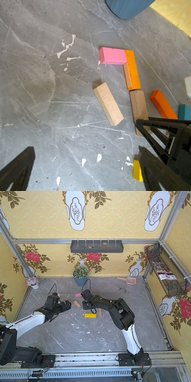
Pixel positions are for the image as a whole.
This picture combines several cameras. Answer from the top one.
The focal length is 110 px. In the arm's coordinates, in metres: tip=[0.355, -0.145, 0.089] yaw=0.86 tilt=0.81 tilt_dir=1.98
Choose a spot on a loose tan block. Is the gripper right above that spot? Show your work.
Loose tan block: pixel (107, 103)
Going straight down, the gripper lands at: (62, 138)
Gap right in the picture ≈ 0.077 m
Gap up in the picture ≈ 0.055 m
Picture right, in the arm's axes = (cos(yaw), sin(yaw)) = (cos(0.86), sin(0.86)) = (0.652, 0.758)
Picture up, in the arm's axes = (-sin(yaw), cos(yaw)) = (-0.758, 0.652)
Move = gap right × picture right + gap up × picture up = 0.077 × (0.652, 0.758) + 0.055 × (-0.758, 0.652) = (0.009, 0.094) m
Goal = tip + move = (0.355, -0.145) + (0.009, 0.094) = (0.364, -0.051) m
Length of the move = √(0.009² + 0.094²) = 0.094 m
Lined up (within 0.02 m)? 0.094 ≥ 0.02, so no
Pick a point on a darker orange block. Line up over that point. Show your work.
Darker orange block: pixel (163, 105)
Going straight down, the gripper lands at: (62, 138)
Gap right in the picture ≈ 0.239 m
Gap up in the picture ≈ 0.059 m
Picture right, in the arm's axes = (cos(yaw), sin(yaw)) = (cos(0.86), sin(0.86)) = (0.652, 0.758)
Picture up, in the arm's axes = (-sin(yaw), cos(yaw)) = (-0.758, 0.652)
Move = gap right × picture right + gap up × picture up = 0.239 × (0.652, 0.758) + 0.059 × (-0.758, 0.652) = (0.111, 0.220) m
Goal = tip + move = (0.355, -0.145) + (0.111, 0.220) = (0.466, 0.075) m
Length of the move = √(0.111² + 0.220²) = 0.246 m
Lined up to begin with (within 0.02 m)? 0.246 ≥ 0.02, so no
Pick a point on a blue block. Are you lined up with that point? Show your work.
Blue block: pixel (185, 112)
Going straight down, the gripper lands at: (62, 138)
Gap right in the picture ≈ 0.330 m
Gap up in the picture ≈ 0.044 m
Picture right, in the arm's axes = (cos(yaw), sin(yaw)) = (cos(0.86), sin(0.86)) = (0.652, 0.758)
Picture up, in the arm's axes = (-sin(yaw), cos(yaw)) = (-0.758, 0.652)
Move = gap right × picture right + gap up × picture up = 0.330 × (0.652, 0.758) + 0.044 × (-0.758, 0.652) = (0.182, 0.279) m
Goal = tip + move = (0.355, -0.145) + (0.182, 0.279) = (0.537, 0.134) m
Length of the move = √(0.182² + 0.279²) = 0.333 m
Lined up (within 0.02 m)? 0.333 ≥ 0.02, so no
